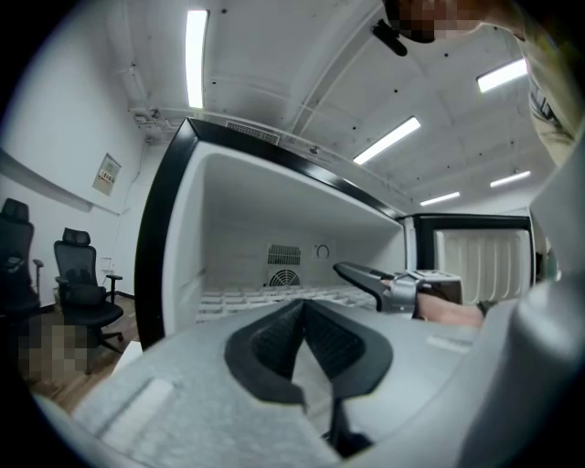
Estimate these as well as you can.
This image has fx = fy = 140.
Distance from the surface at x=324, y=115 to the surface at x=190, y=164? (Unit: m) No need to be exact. 2.74 m
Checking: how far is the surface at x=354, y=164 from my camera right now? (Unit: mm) 2886 mm
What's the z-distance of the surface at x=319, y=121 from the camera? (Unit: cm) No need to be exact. 203 cm
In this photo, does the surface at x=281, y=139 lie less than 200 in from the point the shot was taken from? Yes
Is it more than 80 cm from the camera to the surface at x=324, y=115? Yes
